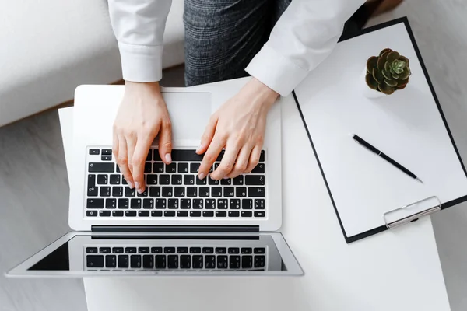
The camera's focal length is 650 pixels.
Size comparison between the clipboard clip and the black pen, please. Which is bigger?

the black pen

Verify: width of the laptop > 57 cm?

no

How far off is the white shirt cuff at pixel (275, 71) from whoever took this picture?

103.3 cm

How far back from the lens is the laptop?

103.3 cm

